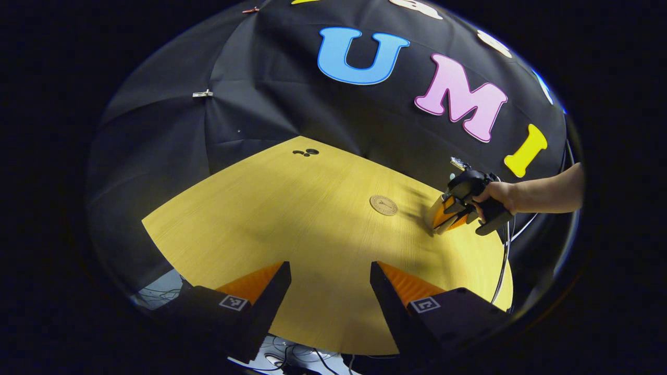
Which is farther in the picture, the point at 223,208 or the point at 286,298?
the point at 223,208

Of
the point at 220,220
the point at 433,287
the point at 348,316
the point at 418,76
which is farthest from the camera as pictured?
the point at 418,76

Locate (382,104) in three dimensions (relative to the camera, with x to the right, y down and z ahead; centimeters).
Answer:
(18.4, -36.8, 53.0)

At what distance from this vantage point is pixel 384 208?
1.524 ft

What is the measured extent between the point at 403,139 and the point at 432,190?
0.30 meters

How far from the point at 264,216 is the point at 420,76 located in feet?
2.26

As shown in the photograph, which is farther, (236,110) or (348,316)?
(236,110)

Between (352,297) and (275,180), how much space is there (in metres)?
0.37

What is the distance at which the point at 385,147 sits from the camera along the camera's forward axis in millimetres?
678

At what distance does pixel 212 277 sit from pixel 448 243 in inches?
22.87

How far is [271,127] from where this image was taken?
682mm

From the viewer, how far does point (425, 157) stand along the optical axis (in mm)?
624

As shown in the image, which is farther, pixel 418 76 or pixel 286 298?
pixel 418 76

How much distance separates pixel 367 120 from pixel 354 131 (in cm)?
8.9

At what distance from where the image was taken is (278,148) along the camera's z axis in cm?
60.7

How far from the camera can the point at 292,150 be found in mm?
626

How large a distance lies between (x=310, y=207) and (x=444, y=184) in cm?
63.9

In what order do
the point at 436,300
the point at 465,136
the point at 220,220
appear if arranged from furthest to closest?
1. the point at 465,136
2. the point at 220,220
3. the point at 436,300

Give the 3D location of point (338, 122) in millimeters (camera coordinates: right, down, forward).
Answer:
(22, -336, 663)

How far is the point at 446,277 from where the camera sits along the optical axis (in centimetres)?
27.3

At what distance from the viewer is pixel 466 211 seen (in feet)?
1.05

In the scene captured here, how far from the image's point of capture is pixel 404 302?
0.08m

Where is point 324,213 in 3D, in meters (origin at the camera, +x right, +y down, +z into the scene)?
(-0.022, 0.060, 0.380)
